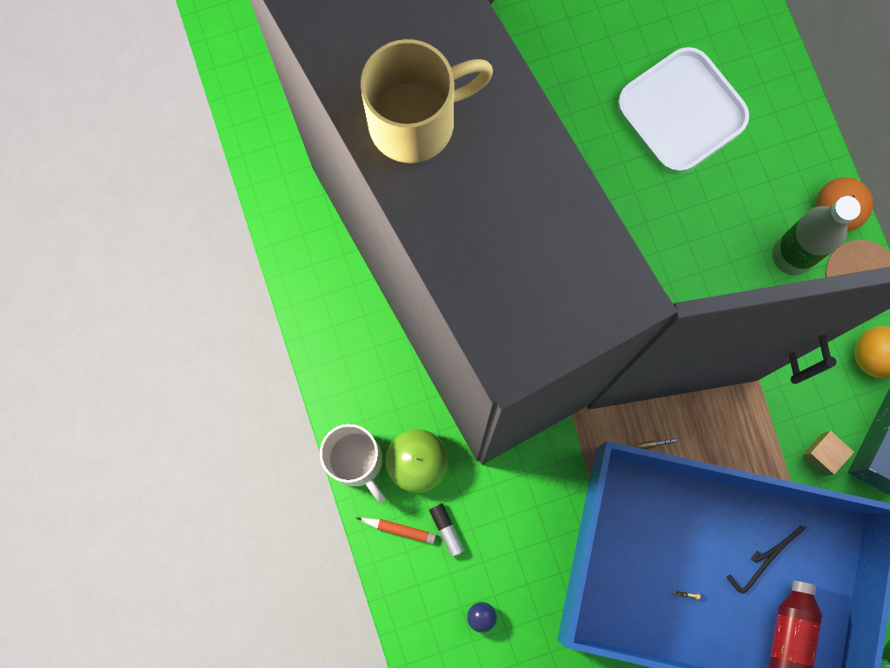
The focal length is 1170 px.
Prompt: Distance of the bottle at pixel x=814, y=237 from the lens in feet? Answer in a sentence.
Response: The photo places the bottle at pixel x=814, y=237 at a depth of 4.9 feet.

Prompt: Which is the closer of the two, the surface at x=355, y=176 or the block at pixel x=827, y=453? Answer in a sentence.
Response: Comparing how far the surface at x=355, y=176 and the block at pixel x=827, y=453 are from the camera, the nearer is the surface at x=355, y=176.

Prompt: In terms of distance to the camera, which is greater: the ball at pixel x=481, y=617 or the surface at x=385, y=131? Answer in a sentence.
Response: Of the ball at pixel x=481, y=617 and the surface at x=385, y=131, the camera is farther from the ball at pixel x=481, y=617.

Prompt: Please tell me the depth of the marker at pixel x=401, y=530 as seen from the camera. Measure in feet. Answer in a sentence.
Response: The camera is separated from the marker at pixel x=401, y=530 by 5.1 feet.

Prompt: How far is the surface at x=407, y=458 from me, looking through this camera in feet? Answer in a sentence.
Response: The camera is separated from the surface at x=407, y=458 by 5.0 feet.

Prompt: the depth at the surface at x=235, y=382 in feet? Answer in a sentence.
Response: The camera sees the surface at x=235, y=382 at a depth of 7.9 feet.

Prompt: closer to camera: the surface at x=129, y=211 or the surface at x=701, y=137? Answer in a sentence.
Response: Comparing how far the surface at x=129, y=211 and the surface at x=701, y=137 are from the camera, the nearer is the surface at x=701, y=137.

